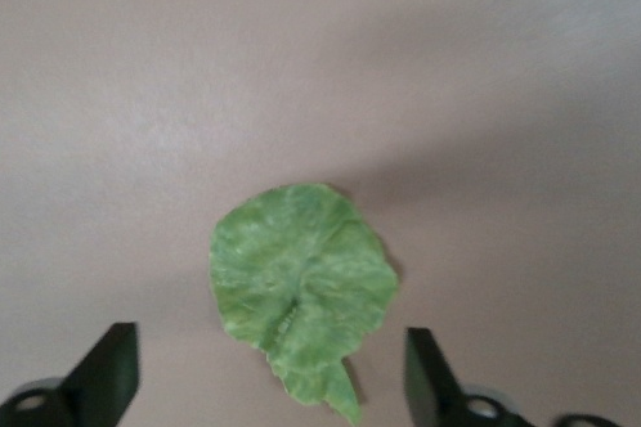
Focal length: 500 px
The width of the leaf at pixel (304, 283) is 108 millimetres.
